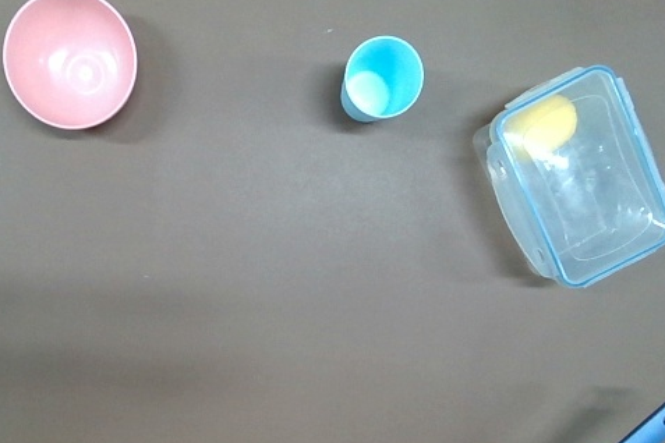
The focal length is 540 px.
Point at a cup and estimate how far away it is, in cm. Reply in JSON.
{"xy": [382, 85], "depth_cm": 58.9}
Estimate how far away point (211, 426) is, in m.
0.654
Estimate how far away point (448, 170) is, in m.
0.608
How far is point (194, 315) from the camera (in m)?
0.632
